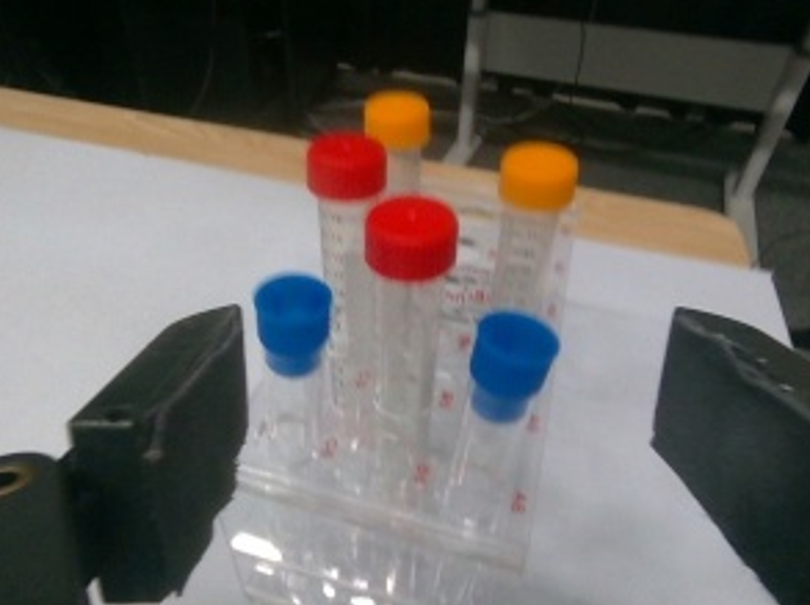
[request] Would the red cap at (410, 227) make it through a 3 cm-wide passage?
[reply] Yes
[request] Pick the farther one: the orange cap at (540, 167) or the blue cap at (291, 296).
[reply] The orange cap
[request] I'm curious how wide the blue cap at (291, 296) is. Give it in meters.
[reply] 0.014 m
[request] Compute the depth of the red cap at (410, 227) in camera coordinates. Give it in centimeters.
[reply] 12.8 cm
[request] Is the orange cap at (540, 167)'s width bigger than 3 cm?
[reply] No
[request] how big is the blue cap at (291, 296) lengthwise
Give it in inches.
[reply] 0.8 in
